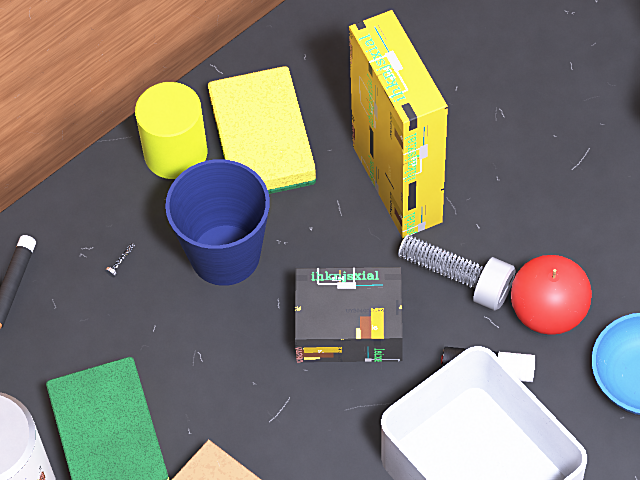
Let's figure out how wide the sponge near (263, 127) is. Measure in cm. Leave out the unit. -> 7
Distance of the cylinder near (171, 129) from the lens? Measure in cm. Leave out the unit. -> 156
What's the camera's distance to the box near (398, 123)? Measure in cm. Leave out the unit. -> 145
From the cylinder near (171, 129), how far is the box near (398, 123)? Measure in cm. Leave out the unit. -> 21
